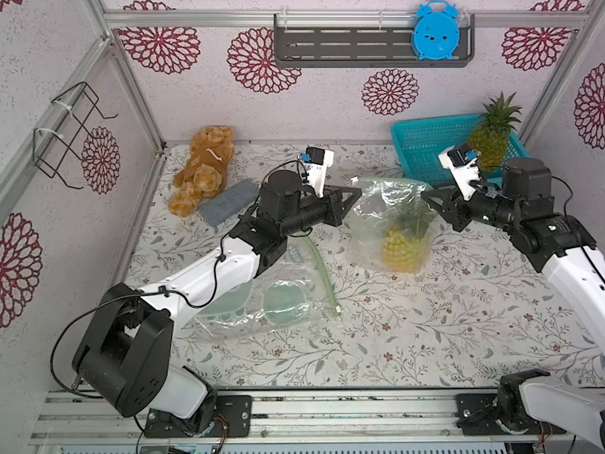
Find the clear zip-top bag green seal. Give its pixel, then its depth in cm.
(301, 289), 91.8 cm
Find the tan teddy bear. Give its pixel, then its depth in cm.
(202, 177), 94.6 cm
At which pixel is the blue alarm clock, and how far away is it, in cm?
(436, 30), 90.4 cm
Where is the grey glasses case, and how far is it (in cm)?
(219, 208), 103.8 cm
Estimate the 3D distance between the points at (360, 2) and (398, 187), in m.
0.483
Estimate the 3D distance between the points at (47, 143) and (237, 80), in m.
0.511
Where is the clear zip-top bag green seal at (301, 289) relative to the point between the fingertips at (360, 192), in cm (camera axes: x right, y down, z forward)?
-12.9, 23.6, 13.5
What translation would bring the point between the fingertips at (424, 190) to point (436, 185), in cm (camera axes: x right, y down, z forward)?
2.0, -1.1, -1.3
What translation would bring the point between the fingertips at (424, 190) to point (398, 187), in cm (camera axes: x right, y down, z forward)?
-4.8, -0.7, 0.7
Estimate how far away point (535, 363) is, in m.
0.821
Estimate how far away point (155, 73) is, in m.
1.074
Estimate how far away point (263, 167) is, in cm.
117.8
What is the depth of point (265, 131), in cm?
125.8
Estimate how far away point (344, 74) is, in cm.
109.7
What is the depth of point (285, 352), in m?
0.840
